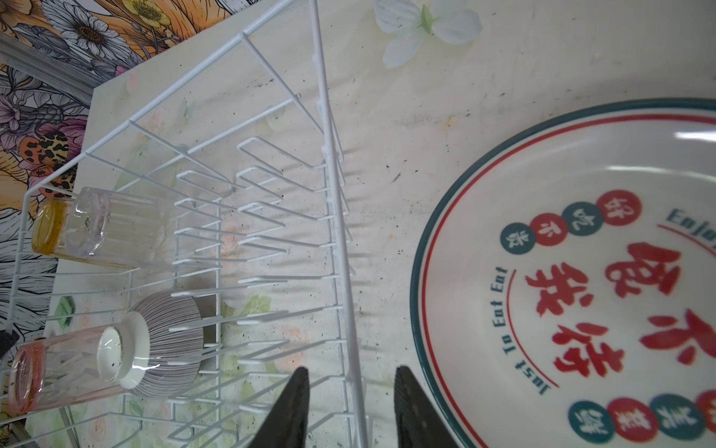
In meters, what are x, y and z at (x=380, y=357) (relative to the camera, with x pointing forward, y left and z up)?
(0.212, -0.025, -0.095)

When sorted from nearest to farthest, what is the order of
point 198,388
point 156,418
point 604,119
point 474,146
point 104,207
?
point 604,119 → point 474,146 → point 104,207 → point 198,388 → point 156,418

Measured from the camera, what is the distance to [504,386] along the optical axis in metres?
0.147

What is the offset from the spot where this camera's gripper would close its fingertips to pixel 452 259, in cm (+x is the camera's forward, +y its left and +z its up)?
(6.8, -6.7, 3.7)

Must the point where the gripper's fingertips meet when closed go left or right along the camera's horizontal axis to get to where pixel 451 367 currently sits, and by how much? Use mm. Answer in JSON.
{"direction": "right", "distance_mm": 62}

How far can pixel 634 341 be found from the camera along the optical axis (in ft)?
0.417

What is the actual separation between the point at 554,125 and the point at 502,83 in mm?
82

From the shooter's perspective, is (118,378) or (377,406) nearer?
(377,406)

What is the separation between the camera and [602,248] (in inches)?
5.39

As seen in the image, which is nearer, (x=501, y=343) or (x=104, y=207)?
(x=501, y=343)

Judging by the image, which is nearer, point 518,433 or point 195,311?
point 518,433

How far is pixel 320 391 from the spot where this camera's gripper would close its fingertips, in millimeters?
163

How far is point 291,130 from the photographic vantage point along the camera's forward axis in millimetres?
293

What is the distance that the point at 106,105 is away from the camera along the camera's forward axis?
1.776 ft

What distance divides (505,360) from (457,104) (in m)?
0.185

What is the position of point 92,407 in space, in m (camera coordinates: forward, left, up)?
(0.406, 0.421, -0.258)

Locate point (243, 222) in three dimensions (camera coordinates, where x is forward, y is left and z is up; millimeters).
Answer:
(306, 131, 16)

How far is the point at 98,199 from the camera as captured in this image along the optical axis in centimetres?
23.4

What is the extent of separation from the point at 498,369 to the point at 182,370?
29.0 centimetres

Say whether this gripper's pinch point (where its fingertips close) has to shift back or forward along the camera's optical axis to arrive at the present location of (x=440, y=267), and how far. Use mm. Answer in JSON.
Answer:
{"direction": "forward", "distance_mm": 68}

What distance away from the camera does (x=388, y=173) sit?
0.231m

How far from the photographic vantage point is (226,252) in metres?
0.312

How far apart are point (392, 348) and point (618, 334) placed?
0.137 meters

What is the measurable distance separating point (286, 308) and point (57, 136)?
759mm

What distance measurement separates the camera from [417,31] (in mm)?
238

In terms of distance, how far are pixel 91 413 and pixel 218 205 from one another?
15.83 inches

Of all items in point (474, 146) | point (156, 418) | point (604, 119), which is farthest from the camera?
point (156, 418)
